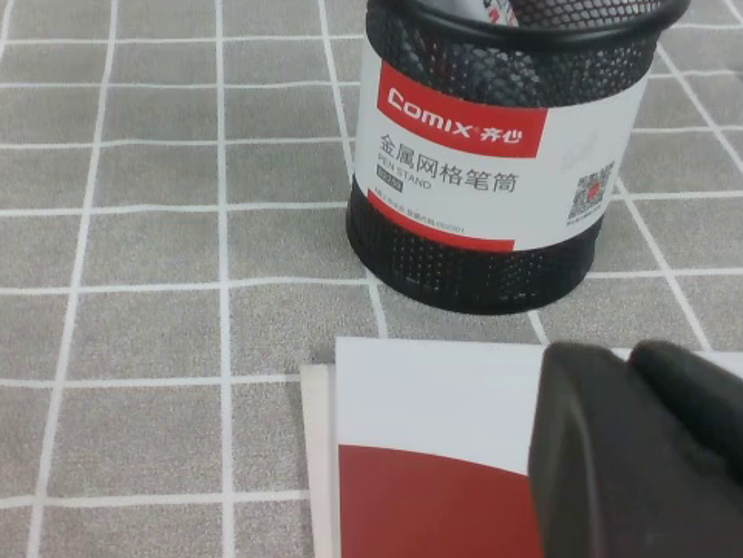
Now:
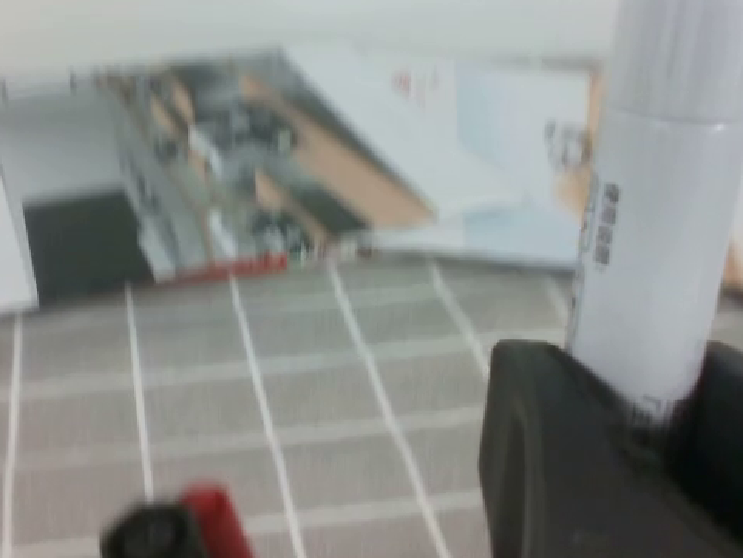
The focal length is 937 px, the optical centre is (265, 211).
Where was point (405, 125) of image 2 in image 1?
out of view
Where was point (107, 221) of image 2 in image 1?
out of view
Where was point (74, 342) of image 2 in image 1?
out of view
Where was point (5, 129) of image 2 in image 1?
out of view
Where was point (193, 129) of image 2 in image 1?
out of view
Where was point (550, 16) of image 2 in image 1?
out of view
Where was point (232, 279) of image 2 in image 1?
out of view
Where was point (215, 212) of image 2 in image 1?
out of view
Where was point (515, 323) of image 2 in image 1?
out of view
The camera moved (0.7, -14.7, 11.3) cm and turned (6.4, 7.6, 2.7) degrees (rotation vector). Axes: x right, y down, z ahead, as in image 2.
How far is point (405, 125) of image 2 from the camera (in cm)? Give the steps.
In image 1: out of view, so can't triangulate
Estimated depth ~ 54.6 cm
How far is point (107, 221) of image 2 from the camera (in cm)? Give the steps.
In image 1: out of view, so can't triangulate
Estimated depth ~ 45.4 cm
